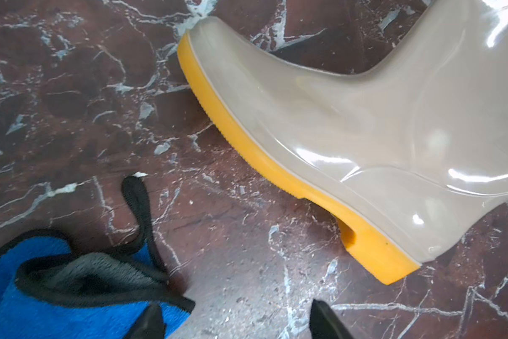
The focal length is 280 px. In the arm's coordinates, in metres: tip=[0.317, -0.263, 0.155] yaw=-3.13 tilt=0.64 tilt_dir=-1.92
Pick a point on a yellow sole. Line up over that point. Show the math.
Yellow sole: pixel (367, 244)
Spot straight below the gripper: (192, 241)
Offset right in the picture ~ 0.099 m
Offset up in the picture ~ 0.007 m
Picture right, in the arm's axes = (cos(yaw), sin(yaw)) = (cos(-3.13), sin(-3.13)) = (-1.000, -0.012)
Picture up, in the arm's axes = (-sin(yaw), cos(yaw)) = (0.012, -1.000)
Move = offset right * picture right + offset up * picture up = 0.099 * (-1.000, -0.012) + 0.007 * (0.012, -1.000) = (-0.099, -0.008) m
Target = tip + move = (0.317, -0.263) + (-0.099, -0.008) = (0.218, -0.271) m
Length of the move = sqrt((-0.099)**2 + (-0.008)**2) = 0.099 m
Lined up before the move (within 0.02 m)? 0.099 >= 0.02, so no
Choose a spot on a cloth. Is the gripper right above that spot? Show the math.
Cloth: pixel (50, 305)
Spot straight below the gripper: (192, 241)
Offset right in the picture ~ -0.082 m
Offset up in the picture ~ -0.019 m
Picture right, in the arm's axes = (cos(yaw), sin(yaw)) = (cos(-3.13), sin(-3.13)) = (-1.000, -0.012)
Picture up, in the arm's axes = (-sin(yaw), cos(yaw)) = (0.012, -1.000)
Move = offset right * picture right + offset up * picture up = -0.082 * (-1.000, -0.012) + (-0.019) * (0.012, -1.000) = (0.082, 0.020) m
Target = tip + move = (0.317, -0.263) + (0.082, 0.020) = (0.399, -0.243) m
Length of the move = sqrt(0.082**2 + 0.020**2) = 0.084 m
Lined up (within 0.02 m)? 0.084 >= 0.02, so no
